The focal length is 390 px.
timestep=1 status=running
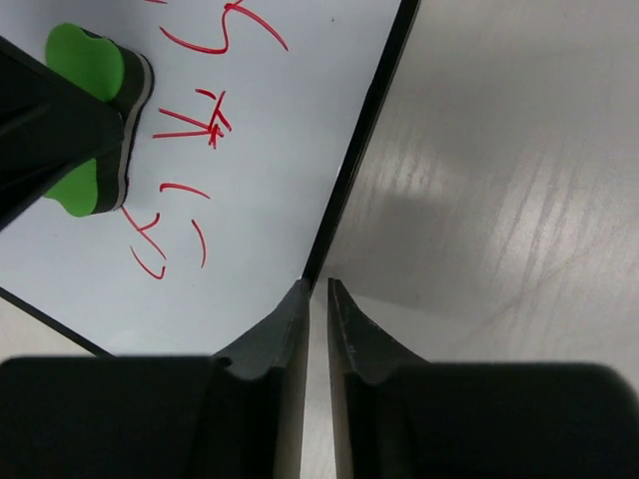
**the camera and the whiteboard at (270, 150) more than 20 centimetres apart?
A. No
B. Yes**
A

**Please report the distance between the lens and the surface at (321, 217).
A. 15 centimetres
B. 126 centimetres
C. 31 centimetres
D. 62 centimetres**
A

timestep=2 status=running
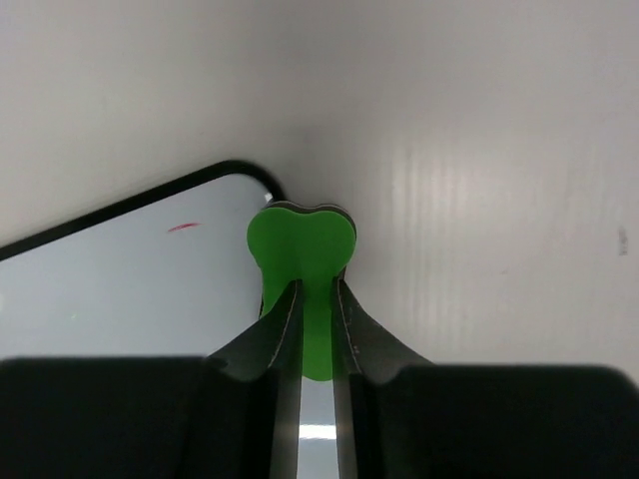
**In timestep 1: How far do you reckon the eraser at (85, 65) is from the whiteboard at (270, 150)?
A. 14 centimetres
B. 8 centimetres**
B

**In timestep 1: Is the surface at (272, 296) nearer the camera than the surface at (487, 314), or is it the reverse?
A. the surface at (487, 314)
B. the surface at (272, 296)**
A

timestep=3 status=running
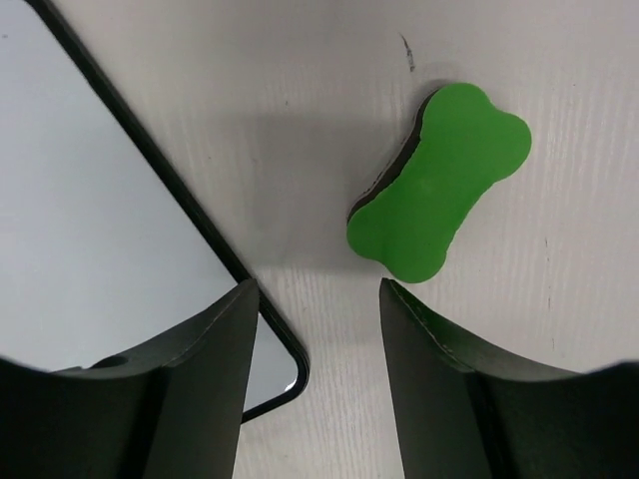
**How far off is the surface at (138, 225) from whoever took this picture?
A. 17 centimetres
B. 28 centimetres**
A

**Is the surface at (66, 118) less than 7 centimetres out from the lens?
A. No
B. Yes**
A

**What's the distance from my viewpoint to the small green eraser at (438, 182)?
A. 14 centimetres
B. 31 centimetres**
A

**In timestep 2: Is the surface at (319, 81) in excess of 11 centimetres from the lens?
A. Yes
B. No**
A

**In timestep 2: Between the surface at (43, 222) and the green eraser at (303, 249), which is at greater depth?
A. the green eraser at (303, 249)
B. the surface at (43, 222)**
B

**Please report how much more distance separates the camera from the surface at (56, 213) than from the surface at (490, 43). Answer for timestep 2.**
3 centimetres.

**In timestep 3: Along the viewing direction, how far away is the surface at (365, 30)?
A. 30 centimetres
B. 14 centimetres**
B

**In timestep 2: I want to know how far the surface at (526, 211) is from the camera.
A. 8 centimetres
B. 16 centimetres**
B

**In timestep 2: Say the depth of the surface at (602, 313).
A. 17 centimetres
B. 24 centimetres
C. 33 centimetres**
A

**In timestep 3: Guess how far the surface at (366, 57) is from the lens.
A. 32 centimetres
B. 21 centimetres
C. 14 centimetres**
C

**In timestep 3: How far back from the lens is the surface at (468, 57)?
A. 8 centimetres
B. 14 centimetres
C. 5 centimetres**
B

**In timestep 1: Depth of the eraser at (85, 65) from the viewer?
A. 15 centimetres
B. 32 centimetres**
A

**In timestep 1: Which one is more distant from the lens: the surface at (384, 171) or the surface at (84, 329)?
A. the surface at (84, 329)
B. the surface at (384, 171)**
A

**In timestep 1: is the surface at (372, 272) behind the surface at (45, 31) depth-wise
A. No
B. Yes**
A

